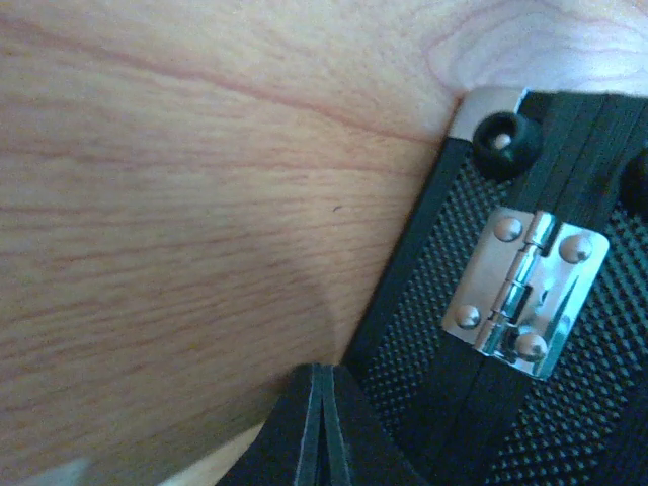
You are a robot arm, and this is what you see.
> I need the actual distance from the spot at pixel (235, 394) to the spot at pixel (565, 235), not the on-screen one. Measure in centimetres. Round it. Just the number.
7
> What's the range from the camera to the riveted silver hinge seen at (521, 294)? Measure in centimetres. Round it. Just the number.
8
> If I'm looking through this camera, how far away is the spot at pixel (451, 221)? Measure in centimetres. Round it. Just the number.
9
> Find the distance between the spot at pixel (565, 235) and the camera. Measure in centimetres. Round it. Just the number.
8
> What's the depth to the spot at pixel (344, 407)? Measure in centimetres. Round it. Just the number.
7
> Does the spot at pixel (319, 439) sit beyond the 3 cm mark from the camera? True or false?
True
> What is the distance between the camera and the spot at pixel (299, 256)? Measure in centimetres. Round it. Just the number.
8
